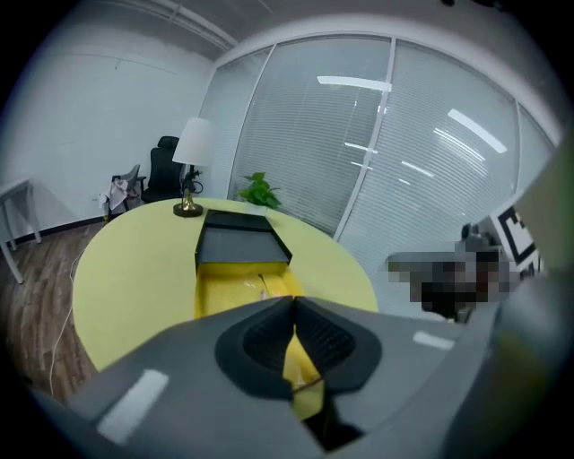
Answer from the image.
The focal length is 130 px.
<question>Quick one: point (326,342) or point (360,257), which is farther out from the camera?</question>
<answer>point (360,257)</answer>
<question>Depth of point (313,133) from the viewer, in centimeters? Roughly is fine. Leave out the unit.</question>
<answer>79</answer>
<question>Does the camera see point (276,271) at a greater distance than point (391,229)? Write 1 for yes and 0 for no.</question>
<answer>0</answer>
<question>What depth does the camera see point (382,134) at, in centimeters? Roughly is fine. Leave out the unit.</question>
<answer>60</answer>
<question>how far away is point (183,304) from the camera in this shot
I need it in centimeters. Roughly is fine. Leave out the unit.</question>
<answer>18</answer>
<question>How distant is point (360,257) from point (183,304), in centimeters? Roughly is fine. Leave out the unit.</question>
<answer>89</answer>
